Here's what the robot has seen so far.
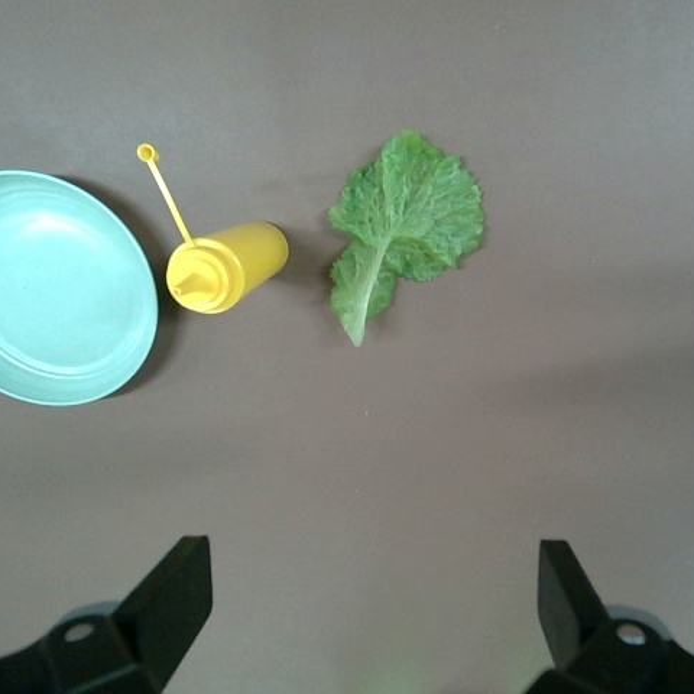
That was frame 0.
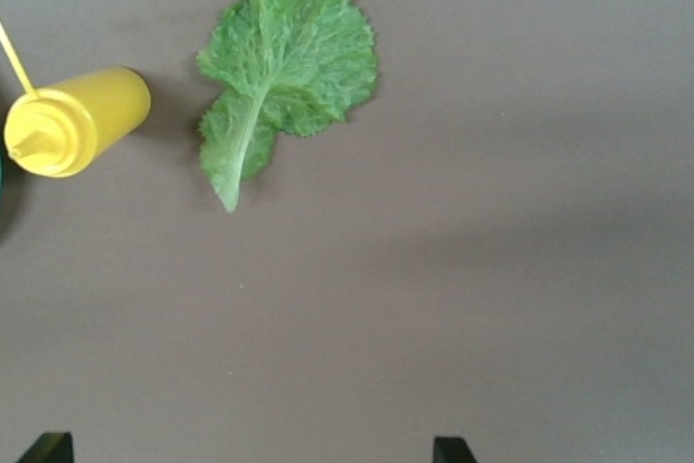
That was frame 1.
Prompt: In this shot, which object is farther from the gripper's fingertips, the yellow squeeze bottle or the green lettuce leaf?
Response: the green lettuce leaf

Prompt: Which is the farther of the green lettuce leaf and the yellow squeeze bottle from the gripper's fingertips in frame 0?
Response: the green lettuce leaf

